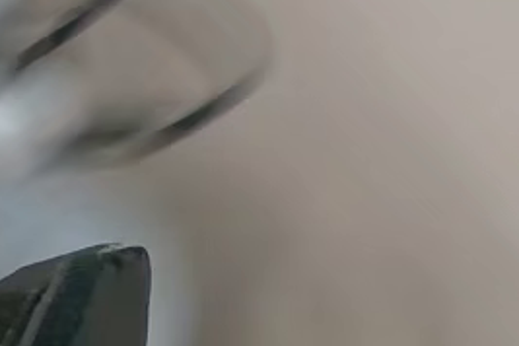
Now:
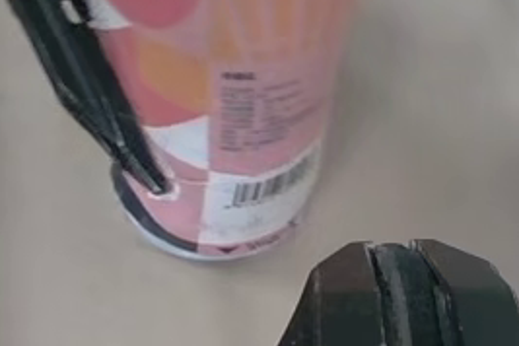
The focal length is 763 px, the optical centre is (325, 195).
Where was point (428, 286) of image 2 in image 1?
on the gripper
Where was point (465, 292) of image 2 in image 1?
on the gripper
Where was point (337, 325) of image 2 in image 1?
on the gripper
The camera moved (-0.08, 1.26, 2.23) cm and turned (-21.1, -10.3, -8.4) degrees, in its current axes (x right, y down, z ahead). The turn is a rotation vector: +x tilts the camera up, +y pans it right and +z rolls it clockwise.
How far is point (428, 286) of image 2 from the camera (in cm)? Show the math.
Match in image 1: it moves with the camera, so can't triangulate
Estimated depth ≈ 7.8 cm
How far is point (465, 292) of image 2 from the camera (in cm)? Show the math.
Match in image 1: it moves with the camera, so can't triangulate
Estimated depth ≈ 7.5 cm
